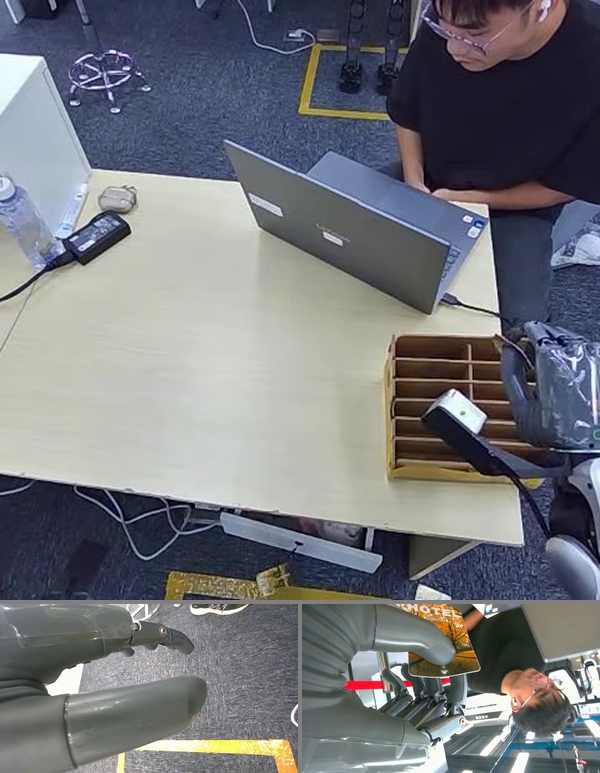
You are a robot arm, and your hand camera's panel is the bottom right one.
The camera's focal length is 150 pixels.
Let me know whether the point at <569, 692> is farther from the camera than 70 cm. Yes.
